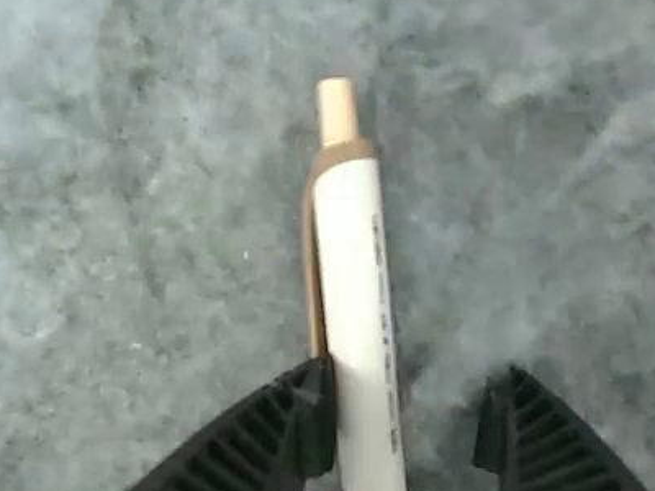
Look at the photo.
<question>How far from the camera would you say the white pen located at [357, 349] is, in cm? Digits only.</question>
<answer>11.9</answer>
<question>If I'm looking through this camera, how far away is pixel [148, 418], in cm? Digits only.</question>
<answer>13.1</answer>
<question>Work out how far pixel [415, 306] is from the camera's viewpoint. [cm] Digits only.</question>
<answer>12.4</answer>
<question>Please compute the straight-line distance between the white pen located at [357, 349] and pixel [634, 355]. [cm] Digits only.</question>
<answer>4.6</answer>
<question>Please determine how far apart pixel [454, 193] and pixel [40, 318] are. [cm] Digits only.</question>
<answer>7.6</answer>
